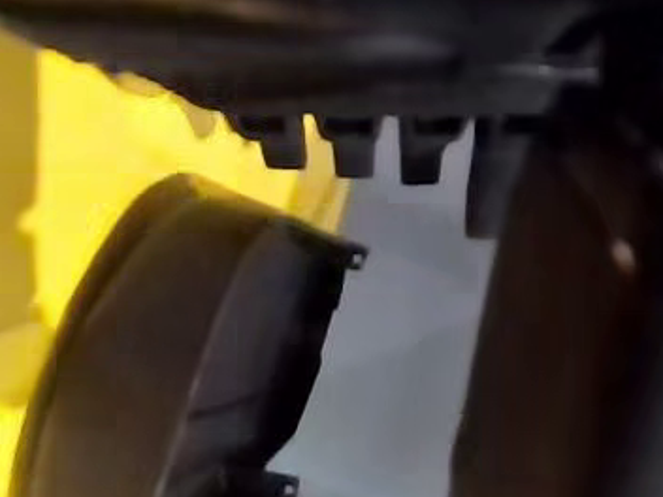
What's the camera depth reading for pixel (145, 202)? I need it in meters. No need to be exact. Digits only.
0.19
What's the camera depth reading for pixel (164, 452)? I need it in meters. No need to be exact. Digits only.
0.16
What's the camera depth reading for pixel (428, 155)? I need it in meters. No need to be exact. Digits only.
0.11
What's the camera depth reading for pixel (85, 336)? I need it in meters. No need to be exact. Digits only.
0.17
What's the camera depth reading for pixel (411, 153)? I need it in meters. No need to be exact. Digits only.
0.11
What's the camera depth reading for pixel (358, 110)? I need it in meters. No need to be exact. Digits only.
0.07
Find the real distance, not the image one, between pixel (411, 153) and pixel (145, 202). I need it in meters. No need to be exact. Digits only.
0.11
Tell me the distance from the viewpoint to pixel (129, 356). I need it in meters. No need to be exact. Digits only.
0.17
